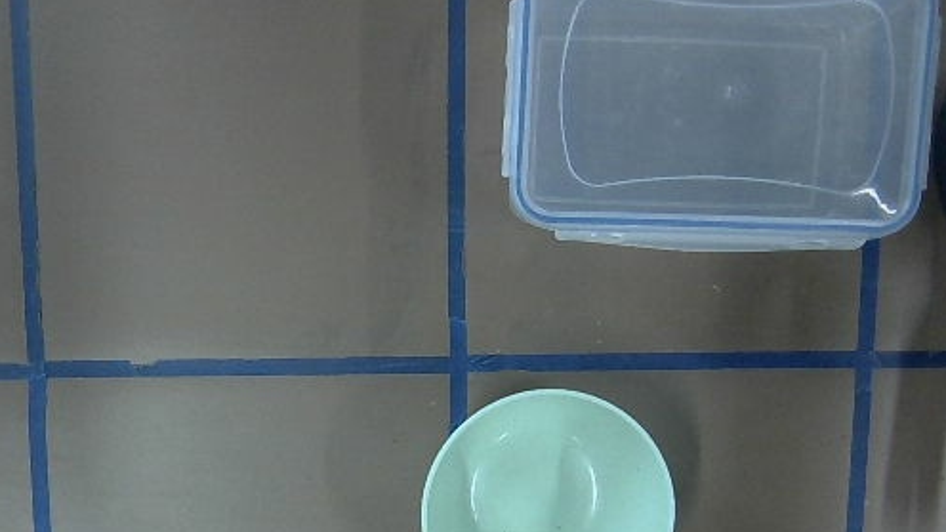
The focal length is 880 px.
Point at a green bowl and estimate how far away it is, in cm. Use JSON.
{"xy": [550, 494], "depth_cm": 52.0}
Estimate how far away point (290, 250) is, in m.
0.505
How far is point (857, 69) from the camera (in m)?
0.427
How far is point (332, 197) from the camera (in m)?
0.502
